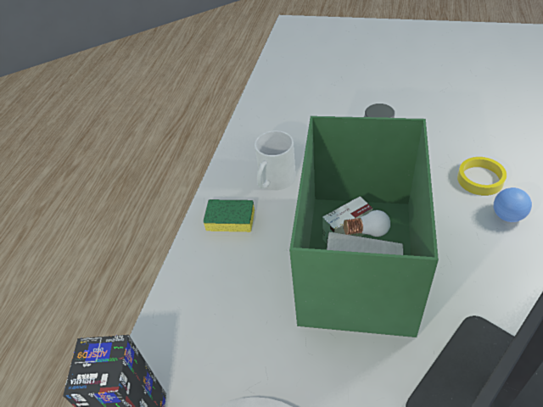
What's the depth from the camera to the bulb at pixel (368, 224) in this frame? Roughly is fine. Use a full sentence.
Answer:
Relative to the camera, the bulb at pixel (368, 224) sits at a depth of 787mm.
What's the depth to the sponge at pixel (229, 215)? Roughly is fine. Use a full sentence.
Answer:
The picture puts the sponge at pixel (229, 215) at a depth of 990mm.
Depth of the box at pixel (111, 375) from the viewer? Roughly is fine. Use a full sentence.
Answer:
Relative to the camera, the box at pixel (111, 375) sits at a depth of 603mm.
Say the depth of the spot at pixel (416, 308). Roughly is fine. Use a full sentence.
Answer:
From the viewpoint of this photo, the spot at pixel (416, 308) is 748mm away.
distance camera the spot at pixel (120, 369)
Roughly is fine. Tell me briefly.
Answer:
The depth of the spot at pixel (120, 369) is 607mm.
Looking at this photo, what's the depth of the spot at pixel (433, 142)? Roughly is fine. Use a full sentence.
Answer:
Relative to the camera, the spot at pixel (433, 142) sits at a depth of 1128mm.
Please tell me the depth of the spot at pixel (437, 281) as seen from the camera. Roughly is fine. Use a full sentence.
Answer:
The distance between the camera and the spot at pixel (437, 281) comes out to 883mm.
